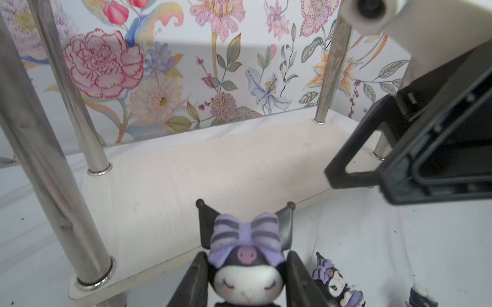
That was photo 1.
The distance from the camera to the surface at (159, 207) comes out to 0.260 meters.
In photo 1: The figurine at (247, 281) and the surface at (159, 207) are 0.214 meters apart.
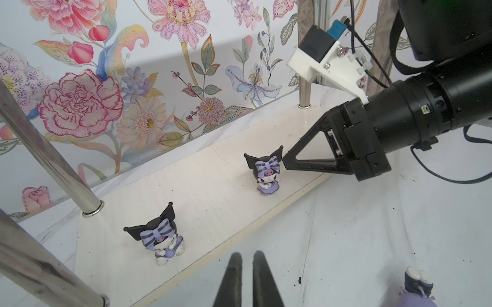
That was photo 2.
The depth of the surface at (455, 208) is 0.316 meters.
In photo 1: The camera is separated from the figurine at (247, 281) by 0.077 meters.
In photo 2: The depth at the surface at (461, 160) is 0.384 meters.
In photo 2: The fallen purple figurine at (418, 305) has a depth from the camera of 0.211 meters.
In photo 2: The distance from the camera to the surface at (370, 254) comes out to 0.283 meters.
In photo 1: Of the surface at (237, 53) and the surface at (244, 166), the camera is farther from the surface at (237, 53).
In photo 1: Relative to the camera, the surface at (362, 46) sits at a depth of 0.714 meters.
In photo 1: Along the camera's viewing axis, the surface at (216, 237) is 0.089 meters out.
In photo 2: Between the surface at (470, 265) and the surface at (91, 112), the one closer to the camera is the surface at (470, 265).
